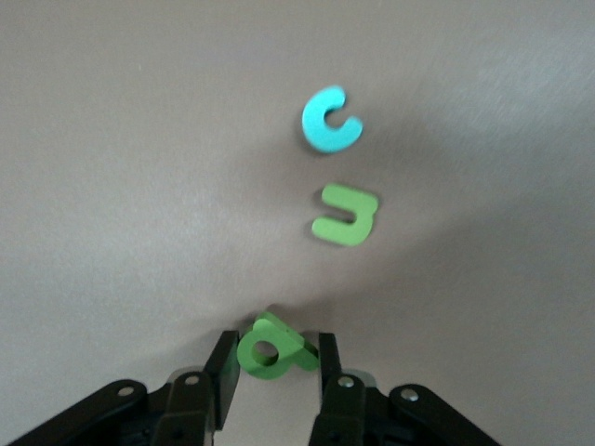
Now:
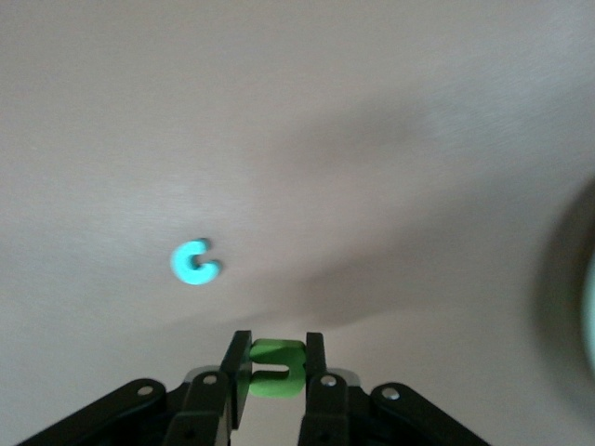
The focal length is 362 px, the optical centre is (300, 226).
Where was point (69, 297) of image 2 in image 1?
[153, 186]
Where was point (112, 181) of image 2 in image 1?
[214, 21]
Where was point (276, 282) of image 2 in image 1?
[436, 150]
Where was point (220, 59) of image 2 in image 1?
out of view
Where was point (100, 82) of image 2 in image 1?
out of view
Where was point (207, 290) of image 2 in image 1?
[342, 165]
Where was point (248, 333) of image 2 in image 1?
on the gripper
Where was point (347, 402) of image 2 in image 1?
on the gripper
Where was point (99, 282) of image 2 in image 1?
[194, 161]
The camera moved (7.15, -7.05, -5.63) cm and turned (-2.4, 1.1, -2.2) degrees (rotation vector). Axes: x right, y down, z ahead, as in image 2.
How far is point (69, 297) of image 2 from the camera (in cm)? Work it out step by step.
Match in image 1: (153, 186)
Lens distortion: small
With the camera's turn undone = (153, 186) rotated by (2.4, -1.1, 2.2) degrees = (146, 164)
Parallax in y = 164 − 297 = -133 px
Pixels from centre = 164 − 226 = -62 px
Depth = (focal length × move down − pixels from centre × move ahead) ÷ parallax = (362 × (-7.05) − (-62) × (-5.63)) ÷ (-133) = (-2552.1 − 349.06) ÷ (-133) = -2901.16 ÷ (-133) = 21.8 cm
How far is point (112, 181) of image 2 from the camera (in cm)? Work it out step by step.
Match in image 1: (214, 21)
Lens distortion: small
With the camera's turn undone = (214, 21) rotated by (2.4, -1.1, 2.2) degrees = (213, -4)
Parallax in y = -4 − 181 = -185 px
Pixels from centre = -4 − 226 = -230 px
Depth = (focal length × move down − pixels from centre × move ahead) ÷ parallax = (362 × (-7.05) − (-230) × (-5.63)) ÷ (-185) = (-2552.1 − 1294.9) ÷ (-185) = -3847 ÷ (-185) = 20.8 cm
